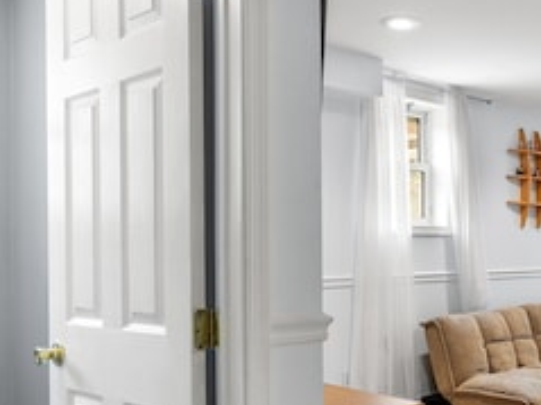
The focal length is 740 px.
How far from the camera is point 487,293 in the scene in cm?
504

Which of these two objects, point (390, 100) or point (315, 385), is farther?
point (390, 100)

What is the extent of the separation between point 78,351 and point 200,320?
0.55 meters

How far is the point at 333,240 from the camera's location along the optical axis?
4.42 meters

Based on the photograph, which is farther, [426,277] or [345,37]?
[426,277]

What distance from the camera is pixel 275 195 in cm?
164

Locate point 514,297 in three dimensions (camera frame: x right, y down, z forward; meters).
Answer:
(1.84, 0.71, 5.34)

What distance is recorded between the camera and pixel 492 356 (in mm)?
4506

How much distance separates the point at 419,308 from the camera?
478 centimetres

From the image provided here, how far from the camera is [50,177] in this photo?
2.26 m

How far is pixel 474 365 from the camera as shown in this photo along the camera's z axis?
4.36 metres

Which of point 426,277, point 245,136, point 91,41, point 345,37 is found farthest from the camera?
point 426,277

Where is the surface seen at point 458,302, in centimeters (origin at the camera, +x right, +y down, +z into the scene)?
(129, 69, 498)

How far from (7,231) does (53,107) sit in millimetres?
1191

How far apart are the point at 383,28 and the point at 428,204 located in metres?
1.50

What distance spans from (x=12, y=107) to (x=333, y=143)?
1.76 metres

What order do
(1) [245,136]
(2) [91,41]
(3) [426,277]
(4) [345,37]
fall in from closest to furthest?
(1) [245,136]
(2) [91,41]
(4) [345,37]
(3) [426,277]

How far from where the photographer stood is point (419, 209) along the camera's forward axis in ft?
16.3

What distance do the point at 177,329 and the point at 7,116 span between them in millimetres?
1947

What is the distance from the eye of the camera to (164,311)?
175 cm

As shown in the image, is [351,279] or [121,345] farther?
[351,279]

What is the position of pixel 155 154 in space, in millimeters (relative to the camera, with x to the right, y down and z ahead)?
(-247, -101, 1822)

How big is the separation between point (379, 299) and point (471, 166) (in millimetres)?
1382
